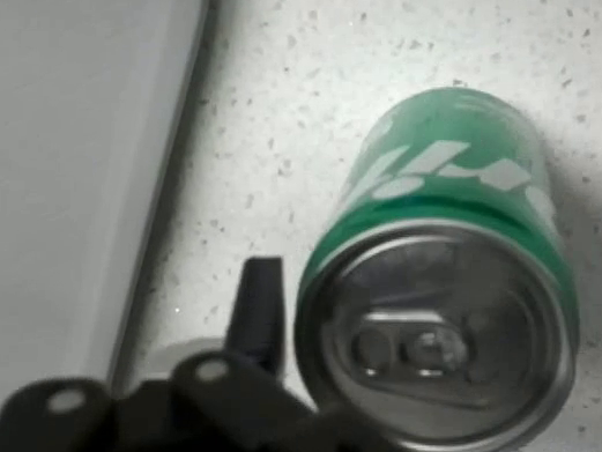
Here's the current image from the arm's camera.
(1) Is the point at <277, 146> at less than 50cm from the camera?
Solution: Yes.
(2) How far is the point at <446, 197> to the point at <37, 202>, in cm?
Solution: ~17.0cm.
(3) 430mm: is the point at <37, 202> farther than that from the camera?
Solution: No.
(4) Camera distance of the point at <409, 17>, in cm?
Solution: ~24.2cm.
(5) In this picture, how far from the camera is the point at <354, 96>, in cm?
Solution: ~25.3cm.
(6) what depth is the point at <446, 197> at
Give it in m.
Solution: ~0.155m.
